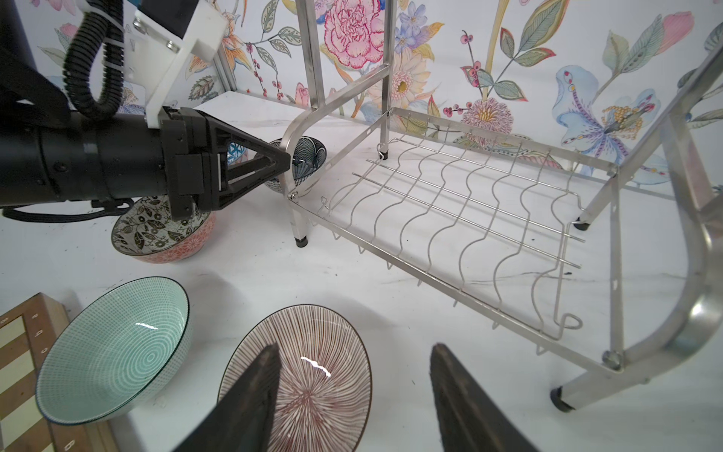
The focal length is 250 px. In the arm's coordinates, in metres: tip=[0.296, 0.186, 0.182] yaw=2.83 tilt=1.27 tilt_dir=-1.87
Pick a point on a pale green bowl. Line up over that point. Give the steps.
Pale green bowl: at (119, 352)
Spot straight below the gripper: (357, 421)
Gap right in the image ≈ -0.237 m
Gap up in the image ≈ 0.060 m
Image right, in the arm's axes = (cos(yaw), sin(yaw)) = (cos(2.83), sin(2.83)) = (-0.952, 0.307)
Image up, in the arm's axes = (-sin(yaw), cos(yaw)) = (-0.307, -0.952)
Move = gap right · image right + gap up · image up = -0.237 · (-0.952, 0.307) + 0.060 · (-0.307, -0.952) = (0.207, -0.130) m
New position = tip + move = (0.296, 0.186) + (0.207, -0.130) = (0.503, 0.056) m
Distance to move = √(0.207² + (-0.130)²) = 0.244 m
Lined up already (within 0.02 m)? 0.244 ≥ 0.02, so no
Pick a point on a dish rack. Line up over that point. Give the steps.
Dish rack: at (458, 211)
Spot straight below the gripper: (357, 421)
Gap right in the image ≈ 0.155 m
Gap up in the image ≈ 0.240 m
Image right, in the arm's axes = (cos(yaw), sin(yaw)) = (cos(2.83), sin(2.83)) = (-0.952, 0.307)
Image up, in the arm's axes = (-sin(yaw), cos(yaw)) = (-0.307, -0.952)
Move = gap right · image right + gap up · image up = 0.155 · (-0.952, 0.307) + 0.240 · (-0.307, -0.952) = (-0.221, -0.181) m
New position = tip + move = (0.296, 0.186) + (-0.221, -0.181) = (0.075, 0.005) m
Distance to move = √((-0.221)² + (-0.181)²) = 0.286 m
Lined up already (within 0.02 m)? 0.286 ≥ 0.02, so no
